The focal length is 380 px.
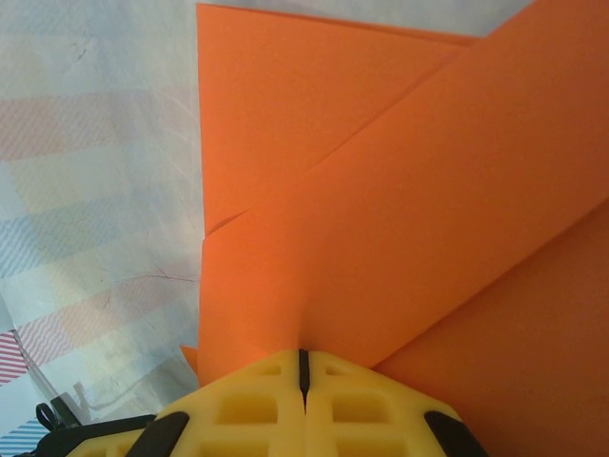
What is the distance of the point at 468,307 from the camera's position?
0.062 meters

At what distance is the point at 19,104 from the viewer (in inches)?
7.38

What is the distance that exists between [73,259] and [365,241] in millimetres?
201

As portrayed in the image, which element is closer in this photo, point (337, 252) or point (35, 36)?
point (337, 252)

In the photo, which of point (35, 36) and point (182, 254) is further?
point (35, 36)

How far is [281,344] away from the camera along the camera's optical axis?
0.097 metres

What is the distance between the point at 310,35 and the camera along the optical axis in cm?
6.4

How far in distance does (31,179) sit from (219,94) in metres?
0.194

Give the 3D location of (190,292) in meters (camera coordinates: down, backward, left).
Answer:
(0.021, -0.126, 0.037)

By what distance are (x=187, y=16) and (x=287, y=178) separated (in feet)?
0.144

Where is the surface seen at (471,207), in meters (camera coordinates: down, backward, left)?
(-0.003, -0.056, -0.026)

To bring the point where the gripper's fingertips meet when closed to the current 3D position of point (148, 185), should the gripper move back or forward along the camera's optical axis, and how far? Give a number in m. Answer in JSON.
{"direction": "forward", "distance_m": 0.029}

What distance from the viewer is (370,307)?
74mm

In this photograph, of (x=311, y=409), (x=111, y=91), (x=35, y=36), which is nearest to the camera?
(x=311, y=409)

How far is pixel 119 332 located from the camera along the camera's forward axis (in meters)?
0.199

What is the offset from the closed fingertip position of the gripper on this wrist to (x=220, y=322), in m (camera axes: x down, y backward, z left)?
(-0.007, -0.022, 0.026)

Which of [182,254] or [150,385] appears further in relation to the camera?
[150,385]

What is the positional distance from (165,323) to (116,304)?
51 mm

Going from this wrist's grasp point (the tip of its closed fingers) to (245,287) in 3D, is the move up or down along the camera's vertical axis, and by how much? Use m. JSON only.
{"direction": "up", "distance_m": 0.020}

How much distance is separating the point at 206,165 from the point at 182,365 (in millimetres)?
96

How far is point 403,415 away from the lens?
2.41 inches

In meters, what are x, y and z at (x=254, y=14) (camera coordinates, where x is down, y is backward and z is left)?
(-0.041, -0.070, 0.009)

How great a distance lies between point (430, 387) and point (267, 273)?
1.71 inches

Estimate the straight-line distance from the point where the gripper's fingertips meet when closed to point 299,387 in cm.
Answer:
2.3

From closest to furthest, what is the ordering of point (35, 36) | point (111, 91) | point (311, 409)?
point (311, 409) < point (111, 91) < point (35, 36)

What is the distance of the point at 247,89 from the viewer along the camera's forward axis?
7.8 centimetres

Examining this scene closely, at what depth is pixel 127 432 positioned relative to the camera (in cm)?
13.3
